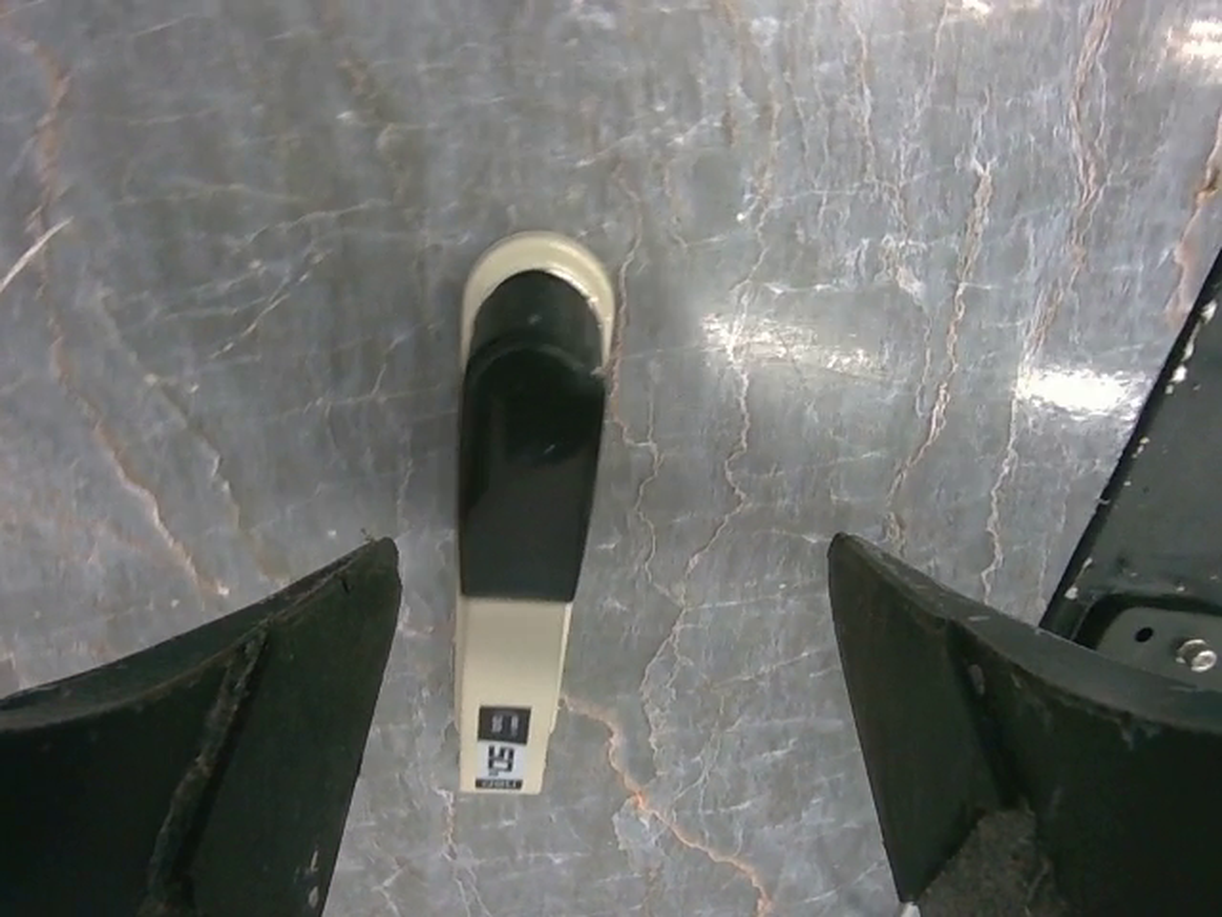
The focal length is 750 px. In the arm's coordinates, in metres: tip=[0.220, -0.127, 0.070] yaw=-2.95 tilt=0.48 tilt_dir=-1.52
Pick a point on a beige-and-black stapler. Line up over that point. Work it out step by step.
Beige-and-black stapler: pixel (524, 516)
Where the gripper would land: (596, 443)
Gap right in the picture ≈ -0.017 m
Gap up in the picture ≈ 0.007 m, after correcting for the viewing angle (in raw pixels, the point is below the landing spot)
Picture right, in the arm's axes = (cos(yaw), sin(yaw)) = (cos(-2.95), sin(-2.95)) = (-0.982, -0.190)
Picture up, in the arm's axes = (-sin(yaw), cos(yaw)) = (0.190, -0.982)
Move = gap right × picture right + gap up × picture up = -0.017 × (-0.982, -0.190) + 0.007 × (0.190, -0.982) = (0.018, -0.004) m
New position = tip + move = (0.220, -0.127) + (0.018, -0.004) = (0.238, -0.131) m
Distance to move = √(0.018² + (-0.004)²) = 0.018 m
Lined up before moving (within 0.02 m)? 0.018 < 0.02, so yes
